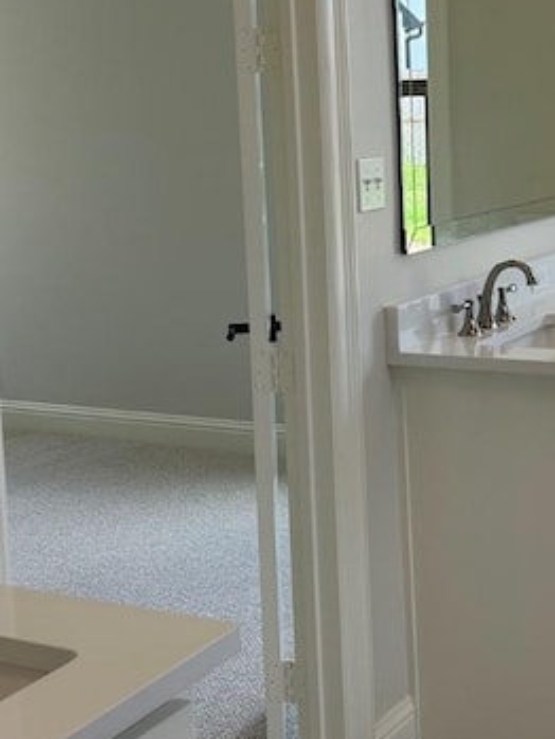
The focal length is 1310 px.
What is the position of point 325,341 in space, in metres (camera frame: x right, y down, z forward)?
(0.09, -0.05, 2.46)

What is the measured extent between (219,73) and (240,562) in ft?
6.34

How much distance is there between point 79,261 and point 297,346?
10.4ft

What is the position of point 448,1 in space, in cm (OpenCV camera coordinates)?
(37, -81, 278)

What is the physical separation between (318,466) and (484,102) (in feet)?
3.28

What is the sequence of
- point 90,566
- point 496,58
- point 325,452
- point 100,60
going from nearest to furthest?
1. point 325,452
2. point 496,58
3. point 90,566
4. point 100,60

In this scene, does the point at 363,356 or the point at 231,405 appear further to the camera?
the point at 231,405

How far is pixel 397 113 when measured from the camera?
260 cm

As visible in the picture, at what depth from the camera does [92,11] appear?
519 cm

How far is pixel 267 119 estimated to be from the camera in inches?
96.4

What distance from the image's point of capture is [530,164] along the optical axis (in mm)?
3179

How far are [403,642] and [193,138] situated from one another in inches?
110

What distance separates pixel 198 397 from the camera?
5.30m

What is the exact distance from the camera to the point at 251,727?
2.99 metres

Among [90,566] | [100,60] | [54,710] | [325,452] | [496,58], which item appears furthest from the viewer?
[100,60]

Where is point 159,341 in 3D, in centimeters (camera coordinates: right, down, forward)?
(-47, -12, 535)

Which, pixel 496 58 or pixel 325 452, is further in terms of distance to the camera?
pixel 496 58

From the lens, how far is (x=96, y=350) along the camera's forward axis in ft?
18.1

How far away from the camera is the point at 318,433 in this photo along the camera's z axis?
2.48 m

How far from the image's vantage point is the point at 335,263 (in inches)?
95.9

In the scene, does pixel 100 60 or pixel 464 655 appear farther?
pixel 100 60

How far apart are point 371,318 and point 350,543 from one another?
435 mm

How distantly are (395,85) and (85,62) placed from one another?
9.58 feet
